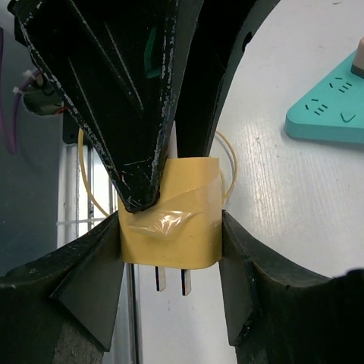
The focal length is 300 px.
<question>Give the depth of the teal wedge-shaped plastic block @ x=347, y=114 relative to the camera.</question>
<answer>0.332 m</answer>
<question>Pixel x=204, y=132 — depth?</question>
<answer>0.133 m</answer>
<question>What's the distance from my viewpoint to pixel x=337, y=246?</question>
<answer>0.332 m</answer>
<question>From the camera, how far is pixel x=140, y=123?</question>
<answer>0.104 m</answer>
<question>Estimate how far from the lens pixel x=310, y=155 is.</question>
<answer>0.366 m</answer>
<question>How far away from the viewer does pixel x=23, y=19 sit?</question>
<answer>0.099 m</answer>
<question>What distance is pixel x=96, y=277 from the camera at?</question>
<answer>0.095 m</answer>
